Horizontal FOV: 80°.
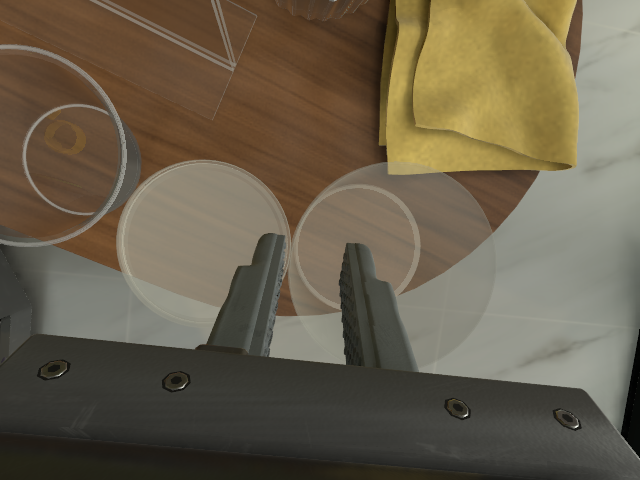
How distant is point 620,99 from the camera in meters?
0.780

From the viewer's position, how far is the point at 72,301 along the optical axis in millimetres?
691

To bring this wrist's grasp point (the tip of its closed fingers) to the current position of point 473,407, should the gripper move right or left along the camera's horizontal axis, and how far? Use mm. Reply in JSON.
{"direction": "right", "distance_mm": 31}

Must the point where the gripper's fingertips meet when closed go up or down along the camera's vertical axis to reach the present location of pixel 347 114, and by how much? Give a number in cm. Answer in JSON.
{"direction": "up", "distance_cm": 9.7}

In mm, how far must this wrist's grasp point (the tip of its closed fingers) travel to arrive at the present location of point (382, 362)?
74

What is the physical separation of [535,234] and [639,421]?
476mm

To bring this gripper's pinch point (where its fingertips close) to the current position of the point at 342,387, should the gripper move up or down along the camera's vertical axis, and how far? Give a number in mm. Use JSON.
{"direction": "down", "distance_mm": 19}

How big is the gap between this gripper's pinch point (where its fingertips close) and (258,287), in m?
0.048

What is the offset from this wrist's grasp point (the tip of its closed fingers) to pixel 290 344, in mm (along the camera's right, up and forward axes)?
(-55, -196, 586)

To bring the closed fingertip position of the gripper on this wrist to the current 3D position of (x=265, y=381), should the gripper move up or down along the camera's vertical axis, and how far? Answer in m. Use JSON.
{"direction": "down", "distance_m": 0.018}

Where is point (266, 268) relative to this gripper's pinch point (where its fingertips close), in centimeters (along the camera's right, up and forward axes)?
(-1.5, -0.2, -3.4)

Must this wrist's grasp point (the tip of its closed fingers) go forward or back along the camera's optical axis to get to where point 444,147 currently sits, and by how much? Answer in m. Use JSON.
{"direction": "forward", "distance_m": 0.109}

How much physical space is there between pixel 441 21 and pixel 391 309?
0.224m

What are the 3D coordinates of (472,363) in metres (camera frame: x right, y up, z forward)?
(0.318, -0.258, 0.802)

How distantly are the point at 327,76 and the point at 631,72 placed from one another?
2.745ft

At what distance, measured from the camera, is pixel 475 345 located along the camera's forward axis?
31.44 inches

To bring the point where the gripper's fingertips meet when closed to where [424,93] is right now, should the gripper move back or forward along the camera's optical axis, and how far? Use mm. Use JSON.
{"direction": "forward", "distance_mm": 99}

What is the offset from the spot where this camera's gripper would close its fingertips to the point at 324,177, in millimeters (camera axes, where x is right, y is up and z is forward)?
(6, 53, 110)

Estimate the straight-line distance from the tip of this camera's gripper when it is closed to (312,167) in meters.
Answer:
0.124

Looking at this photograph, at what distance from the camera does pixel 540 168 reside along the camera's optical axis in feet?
0.906
